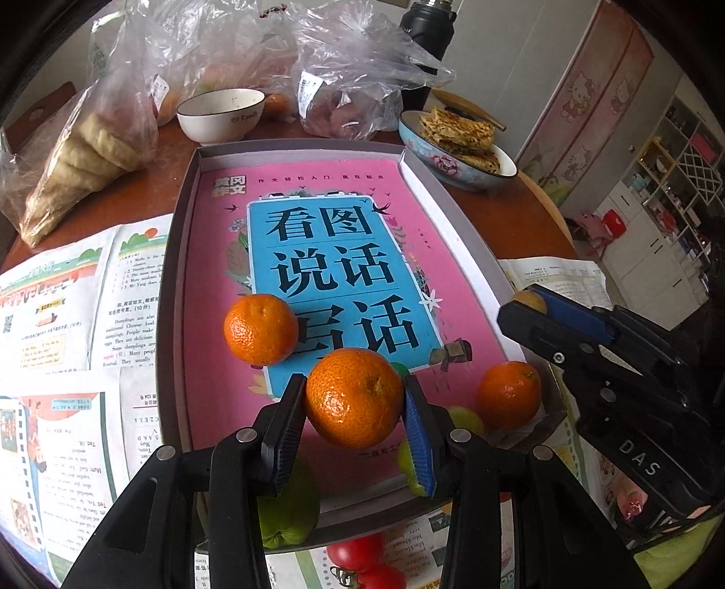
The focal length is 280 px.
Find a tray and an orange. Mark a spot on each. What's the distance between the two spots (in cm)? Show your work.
Tray: pixel (298, 219), depth ≈ 21.5 cm
Orange: pixel (353, 403), depth ≈ 9.6 cm
Offset across the image ≈ 11.6 cm
Depth offset = 21.5 - 9.6 = 11.9 cm
Total distance = √(offset across the image² + depth offset²) = √(11.6² + 11.9²) = 16.6 cm
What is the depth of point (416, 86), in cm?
25.4
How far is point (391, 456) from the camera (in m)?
0.138
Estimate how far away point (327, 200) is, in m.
0.236
